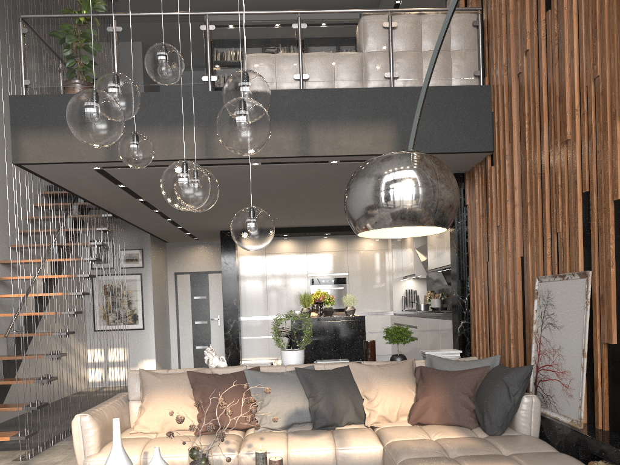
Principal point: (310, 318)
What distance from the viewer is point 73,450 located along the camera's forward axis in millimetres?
5063

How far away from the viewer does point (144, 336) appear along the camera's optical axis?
9324mm

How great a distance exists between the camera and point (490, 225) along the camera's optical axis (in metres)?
4.97

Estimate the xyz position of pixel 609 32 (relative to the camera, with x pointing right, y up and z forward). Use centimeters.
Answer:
(175, 167, 309)

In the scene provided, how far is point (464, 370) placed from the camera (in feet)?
13.4

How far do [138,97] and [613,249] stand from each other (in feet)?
9.03

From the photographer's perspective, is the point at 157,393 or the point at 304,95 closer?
the point at 157,393

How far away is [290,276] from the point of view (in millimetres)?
9525

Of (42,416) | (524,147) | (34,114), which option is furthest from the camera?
(42,416)

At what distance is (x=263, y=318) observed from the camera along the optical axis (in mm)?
9526

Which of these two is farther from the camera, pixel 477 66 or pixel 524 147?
pixel 477 66

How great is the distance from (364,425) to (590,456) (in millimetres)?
1505

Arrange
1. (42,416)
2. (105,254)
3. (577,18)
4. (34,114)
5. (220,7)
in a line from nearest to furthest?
(577,18)
(34,114)
(42,416)
(220,7)
(105,254)

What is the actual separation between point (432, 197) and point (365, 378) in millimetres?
2898

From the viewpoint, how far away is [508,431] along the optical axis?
144 inches

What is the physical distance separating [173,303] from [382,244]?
14.0 feet

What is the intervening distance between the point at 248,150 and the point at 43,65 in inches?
143

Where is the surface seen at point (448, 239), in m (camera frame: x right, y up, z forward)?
(1.71, 0.98, 6.57)

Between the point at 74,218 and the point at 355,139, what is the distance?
14.8 feet

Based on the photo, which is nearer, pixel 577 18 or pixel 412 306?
pixel 577 18

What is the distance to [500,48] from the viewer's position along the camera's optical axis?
4641mm

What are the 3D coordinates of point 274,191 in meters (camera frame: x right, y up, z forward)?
(-0.41, 1.49, 6.17)

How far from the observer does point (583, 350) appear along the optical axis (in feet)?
11.0
